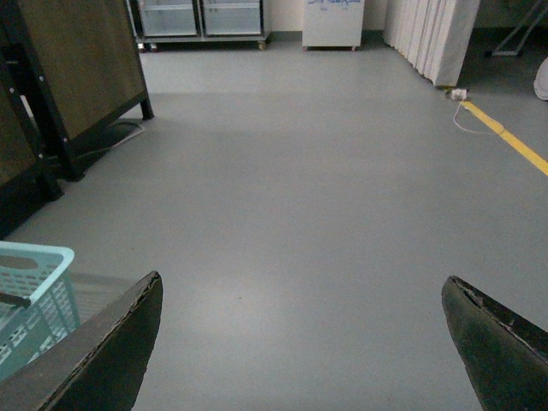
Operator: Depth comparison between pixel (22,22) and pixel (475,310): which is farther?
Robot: Pixel (22,22) is the more distant one.
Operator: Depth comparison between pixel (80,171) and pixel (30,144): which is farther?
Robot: Pixel (80,171) is the more distant one.
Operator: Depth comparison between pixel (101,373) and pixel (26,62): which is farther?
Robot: Pixel (26,62) is the more distant one.
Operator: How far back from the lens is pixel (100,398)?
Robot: Somewhere near 71 mm.
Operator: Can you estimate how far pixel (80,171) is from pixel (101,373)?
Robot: About 1404 mm apart.
